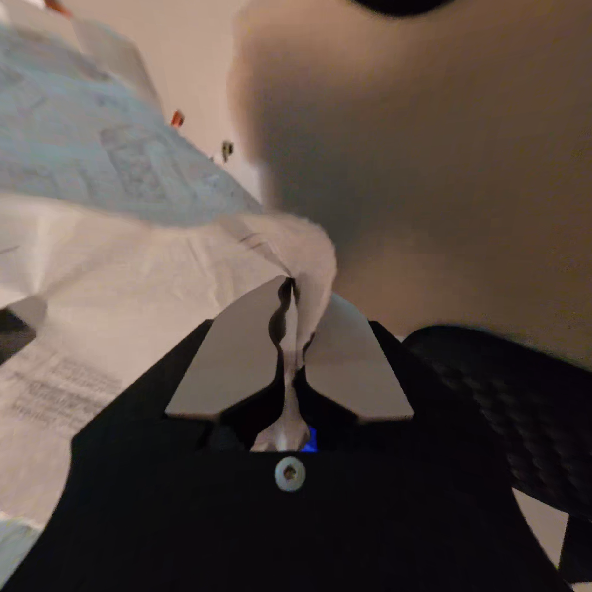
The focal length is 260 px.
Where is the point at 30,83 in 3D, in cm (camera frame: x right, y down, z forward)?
(-11.4, -9.1, 11.0)

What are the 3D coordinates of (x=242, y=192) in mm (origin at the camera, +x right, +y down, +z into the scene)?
(-32, -61, 153)

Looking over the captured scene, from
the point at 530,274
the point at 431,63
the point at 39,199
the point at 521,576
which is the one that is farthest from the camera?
the point at 530,274

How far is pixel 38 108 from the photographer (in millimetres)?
108

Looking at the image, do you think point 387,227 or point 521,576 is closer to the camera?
point 521,576

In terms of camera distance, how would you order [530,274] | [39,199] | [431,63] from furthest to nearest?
[530,274], [431,63], [39,199]

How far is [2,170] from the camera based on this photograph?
0.312 feet

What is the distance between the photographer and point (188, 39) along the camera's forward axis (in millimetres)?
178

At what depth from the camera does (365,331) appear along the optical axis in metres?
0.090

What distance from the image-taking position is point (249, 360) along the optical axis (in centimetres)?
7.8

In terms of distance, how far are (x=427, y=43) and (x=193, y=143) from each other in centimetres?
18.4

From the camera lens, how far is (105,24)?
0.680ft

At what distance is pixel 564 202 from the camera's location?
124 millimetres

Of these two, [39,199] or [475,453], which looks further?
[39,199]

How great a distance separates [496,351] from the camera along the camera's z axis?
6.60 inches

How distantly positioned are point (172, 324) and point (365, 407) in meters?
0.113

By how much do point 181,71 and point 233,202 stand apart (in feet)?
0.456

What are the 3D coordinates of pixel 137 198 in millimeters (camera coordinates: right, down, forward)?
(-73, -45, 118)

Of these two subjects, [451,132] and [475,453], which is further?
[451,132]

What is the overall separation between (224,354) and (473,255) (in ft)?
0.514

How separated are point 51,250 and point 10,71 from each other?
2.97 inches

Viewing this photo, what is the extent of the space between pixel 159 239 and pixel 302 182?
11.2 cm

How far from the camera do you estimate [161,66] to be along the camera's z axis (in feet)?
0.661
